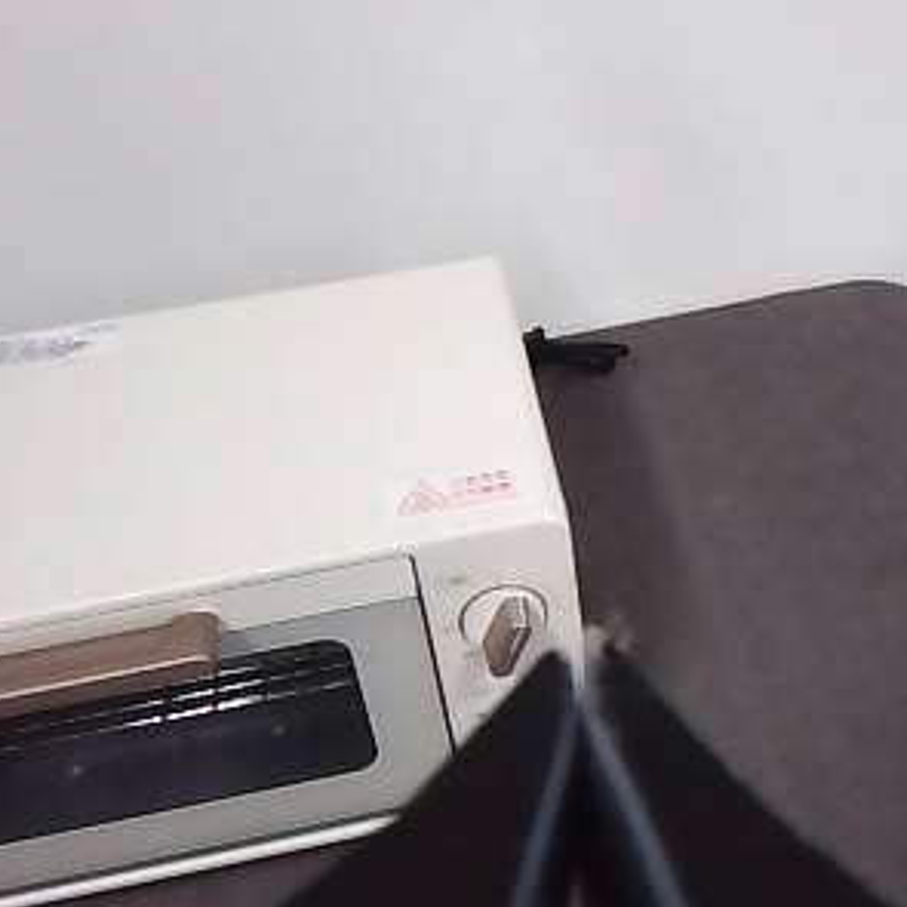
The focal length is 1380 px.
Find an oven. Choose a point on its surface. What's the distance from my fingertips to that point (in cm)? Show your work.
Where the fingertips would meet: at (588, 681), depth ~ 13.4 cm
Oven: at (136, 468), depth ~ 59.3 cm
Ahead = object depth - fingertip depth = 59.3 - 13.4 = 45.9 cm
Right of the fingertips ~ -19.4 cm
Down from the fingertips ~ -0.2 cm
Total distance = sqrt(ahead**2 + right**2 + down**2) = sqrt(45.9**2 + (-19.4)**2 + (-0.2)**2) = 49.8 cm
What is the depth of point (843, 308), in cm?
101.5
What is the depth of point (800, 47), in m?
0.905
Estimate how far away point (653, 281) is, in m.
1.000
